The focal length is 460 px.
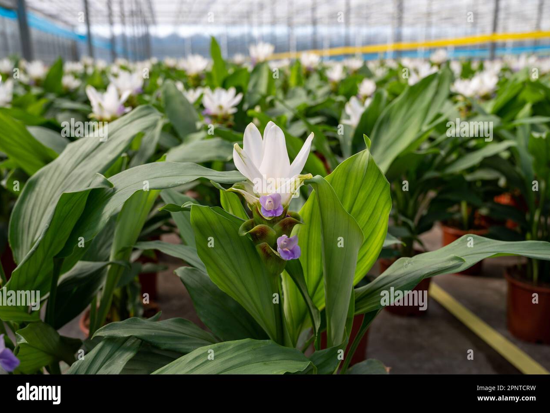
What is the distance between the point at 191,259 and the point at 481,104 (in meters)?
1.93

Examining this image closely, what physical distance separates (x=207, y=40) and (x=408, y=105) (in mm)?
27073

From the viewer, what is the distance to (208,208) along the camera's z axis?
670 mm

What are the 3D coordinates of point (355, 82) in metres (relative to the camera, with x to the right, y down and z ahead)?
(0.50, -0.78, 2.89)

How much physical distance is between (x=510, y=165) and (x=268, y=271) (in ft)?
4.82

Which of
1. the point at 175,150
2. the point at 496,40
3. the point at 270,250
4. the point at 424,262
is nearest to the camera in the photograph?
the point at 270,250

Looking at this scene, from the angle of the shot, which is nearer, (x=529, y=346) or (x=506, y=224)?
(x=529, y=346)

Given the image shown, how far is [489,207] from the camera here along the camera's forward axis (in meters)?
1.97

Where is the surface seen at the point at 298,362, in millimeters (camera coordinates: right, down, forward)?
(34, 225, 668)

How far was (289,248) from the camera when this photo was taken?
635 mm

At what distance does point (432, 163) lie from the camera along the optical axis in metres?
1.90

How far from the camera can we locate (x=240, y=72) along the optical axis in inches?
91.7

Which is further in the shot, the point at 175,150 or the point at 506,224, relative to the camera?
the point at 506,224

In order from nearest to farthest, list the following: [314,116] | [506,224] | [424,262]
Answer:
[424,262]
[314,116]
[506,224]

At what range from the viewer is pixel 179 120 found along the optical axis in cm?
172

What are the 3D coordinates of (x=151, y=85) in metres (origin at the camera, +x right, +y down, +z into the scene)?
(-0.82, -0.81, 3.10)

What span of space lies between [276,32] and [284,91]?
70.2ft

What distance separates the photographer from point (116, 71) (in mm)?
3625

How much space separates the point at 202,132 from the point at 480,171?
131cm

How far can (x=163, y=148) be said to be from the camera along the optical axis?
1863 mm

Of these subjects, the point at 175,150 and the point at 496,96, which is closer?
the point at 175,150

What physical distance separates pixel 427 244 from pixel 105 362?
8.17 feet

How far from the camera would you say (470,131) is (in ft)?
5.65
